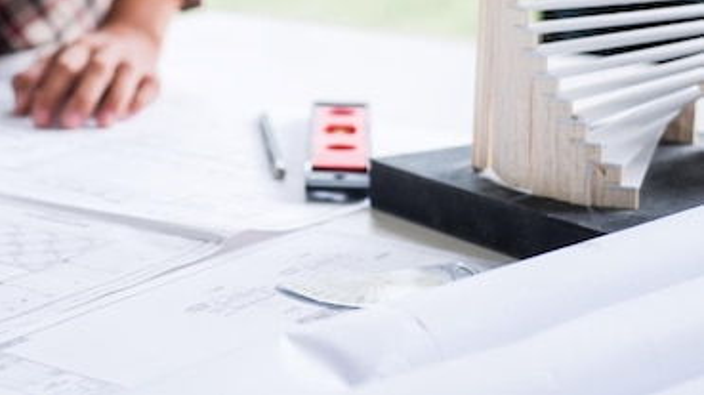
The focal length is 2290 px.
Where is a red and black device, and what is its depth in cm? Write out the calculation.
Pixel: (338, 153)
Edges: (334, 201), (342, 103)
Span in pixels = √((342 − 334)² + (201 − 103)²) = 98 px
Actual span ≈ 6.2 cm
Distance from the camera = focal length × actual span / span in pixels = 2290 × 6.2 / 98 = 144.9 cm
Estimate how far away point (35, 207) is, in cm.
139.8
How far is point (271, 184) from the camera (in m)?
1.445
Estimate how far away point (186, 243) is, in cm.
133.4
